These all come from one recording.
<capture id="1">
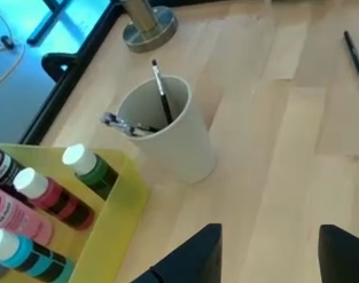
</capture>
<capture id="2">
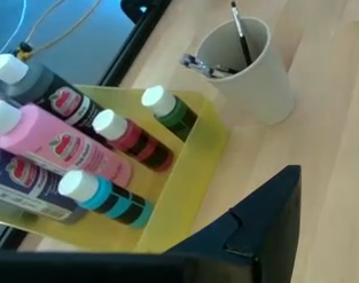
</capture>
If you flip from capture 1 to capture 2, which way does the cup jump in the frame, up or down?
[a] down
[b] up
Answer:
b
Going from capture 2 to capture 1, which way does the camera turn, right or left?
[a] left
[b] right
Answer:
b
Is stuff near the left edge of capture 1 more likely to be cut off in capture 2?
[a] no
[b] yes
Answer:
a
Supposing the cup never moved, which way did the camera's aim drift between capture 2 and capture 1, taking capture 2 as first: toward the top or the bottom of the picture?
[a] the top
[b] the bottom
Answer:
a
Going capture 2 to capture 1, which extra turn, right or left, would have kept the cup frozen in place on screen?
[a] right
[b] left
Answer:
b
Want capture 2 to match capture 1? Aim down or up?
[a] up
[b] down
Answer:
a
